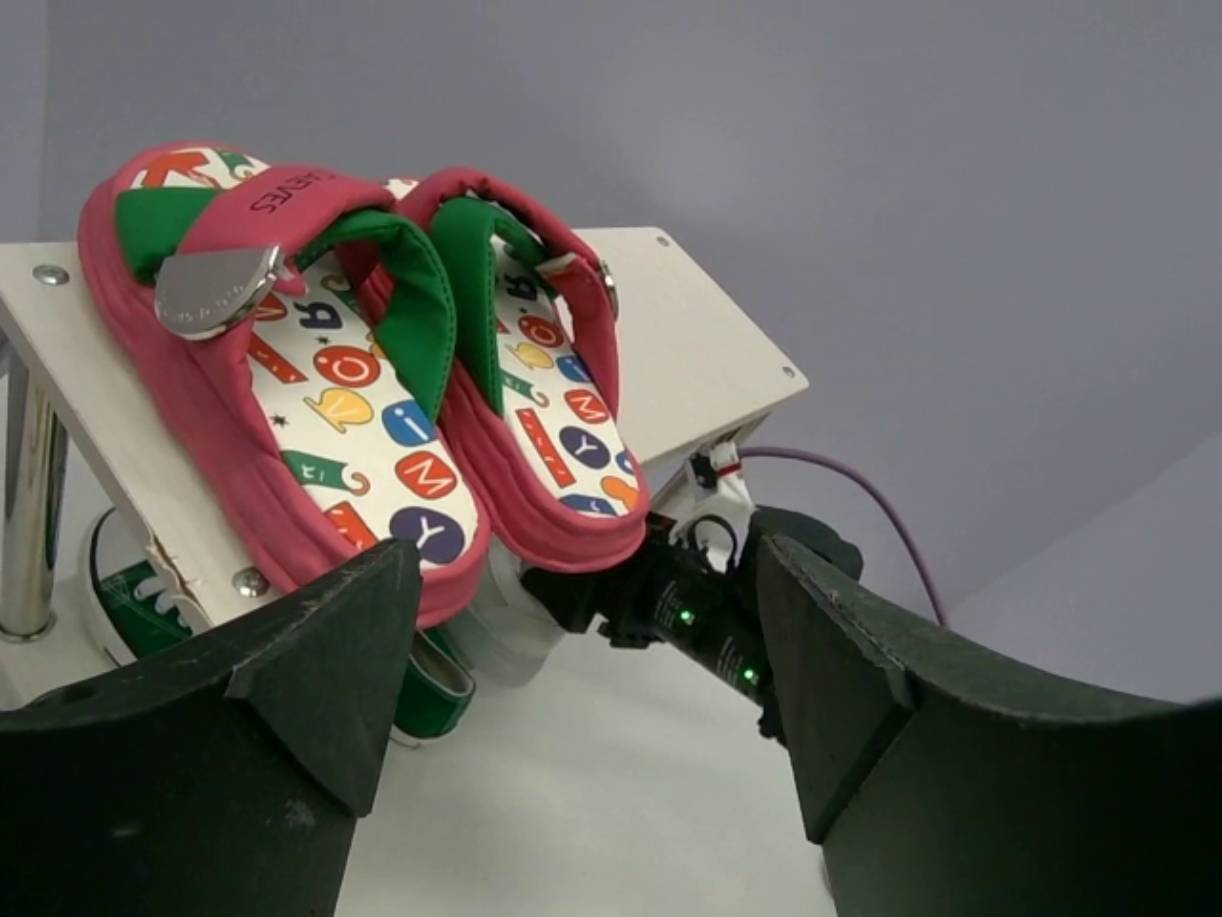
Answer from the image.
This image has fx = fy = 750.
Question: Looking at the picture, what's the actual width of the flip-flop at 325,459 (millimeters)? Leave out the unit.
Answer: 112

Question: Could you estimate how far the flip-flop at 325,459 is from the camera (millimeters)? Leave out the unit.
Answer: 253

